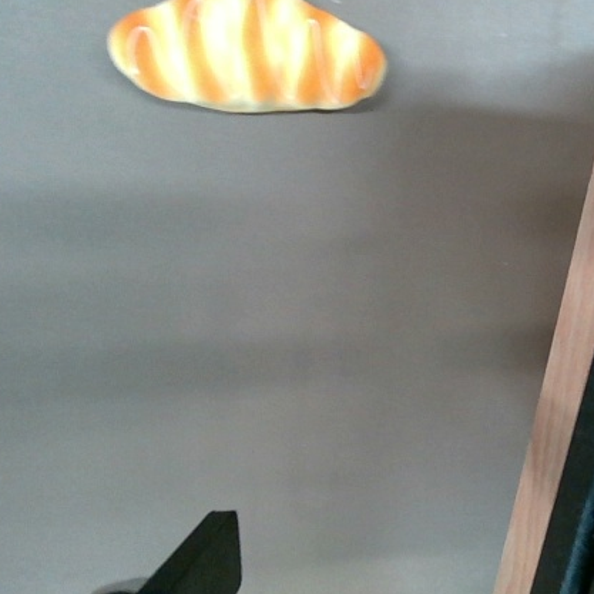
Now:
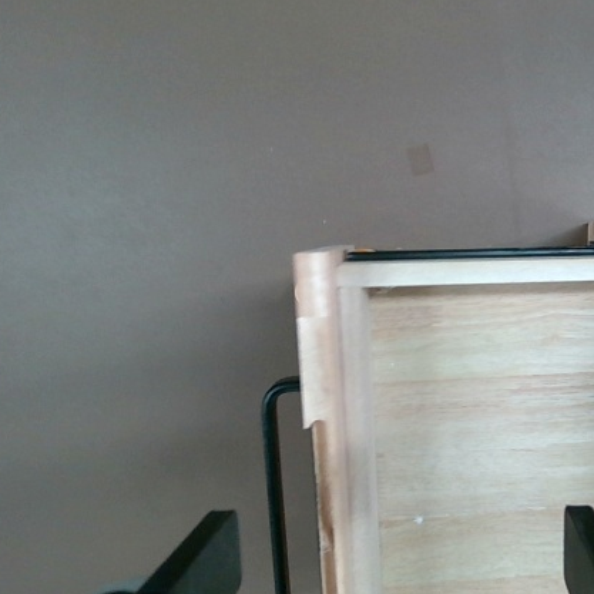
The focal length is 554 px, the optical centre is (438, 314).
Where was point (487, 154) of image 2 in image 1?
out of view
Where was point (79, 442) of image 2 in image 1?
out of view
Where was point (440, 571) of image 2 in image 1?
out of view
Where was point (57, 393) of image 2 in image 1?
out of view
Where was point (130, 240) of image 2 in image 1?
out of view
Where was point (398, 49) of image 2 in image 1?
out of view
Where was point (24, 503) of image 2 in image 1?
out of view
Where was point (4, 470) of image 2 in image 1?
out of view
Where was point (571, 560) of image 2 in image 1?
on the gripper
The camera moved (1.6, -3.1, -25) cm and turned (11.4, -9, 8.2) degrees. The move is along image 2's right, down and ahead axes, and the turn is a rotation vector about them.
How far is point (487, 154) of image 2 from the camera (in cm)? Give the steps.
Same point in image 1: out of view, so can't triangulate
Depth by eye ≈ 57.8 cm
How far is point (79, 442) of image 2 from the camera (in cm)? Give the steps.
Same point in image 1: out of view, so can't triangulate
Depth by eye ≈ 59.2 cm
